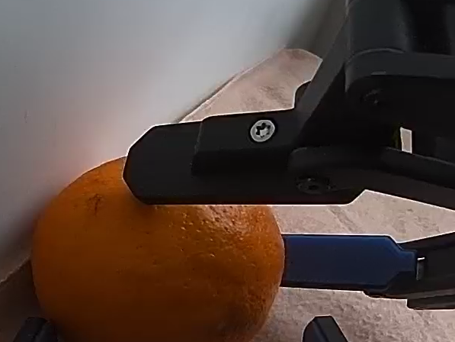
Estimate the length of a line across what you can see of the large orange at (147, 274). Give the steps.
Physical size ~ 6.6 cm
Opposite edges: (34, 237), (267, 313)
Size in the image = sqrt((267 - 34)**2 + (313 - 237)**2) = 245 px
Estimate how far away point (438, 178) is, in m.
0.080
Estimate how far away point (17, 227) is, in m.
0.138
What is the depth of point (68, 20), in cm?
10.3
